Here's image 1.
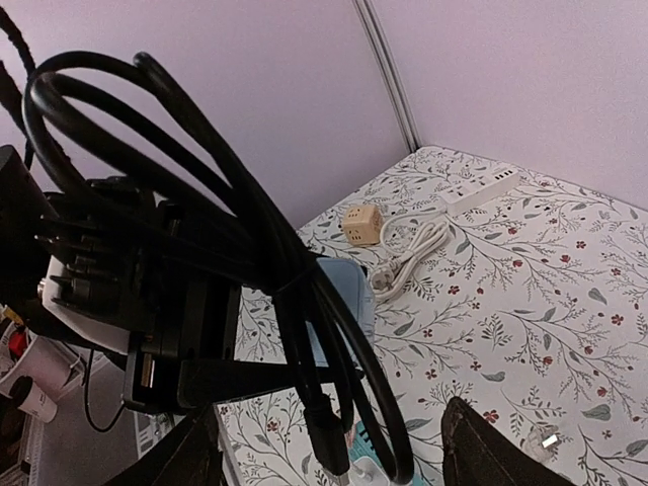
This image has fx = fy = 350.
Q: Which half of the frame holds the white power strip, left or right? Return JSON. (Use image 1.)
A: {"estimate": "right"}
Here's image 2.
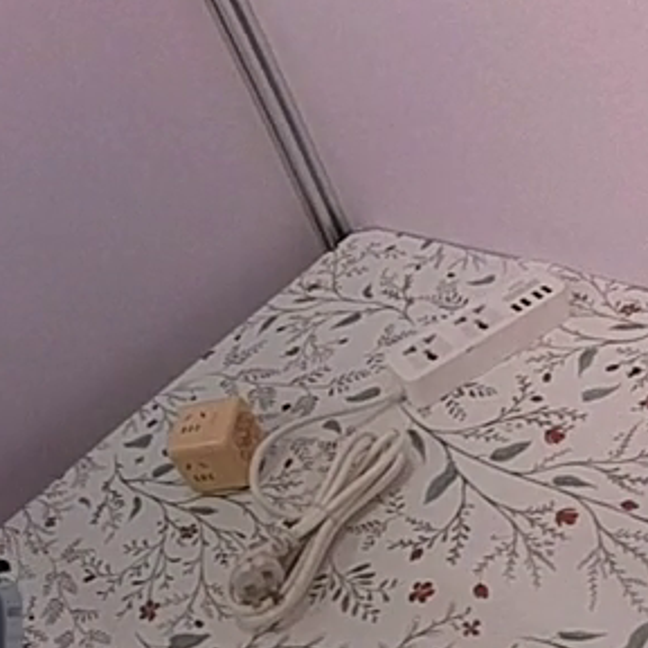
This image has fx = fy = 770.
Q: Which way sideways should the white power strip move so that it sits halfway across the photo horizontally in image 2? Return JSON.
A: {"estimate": "left"}
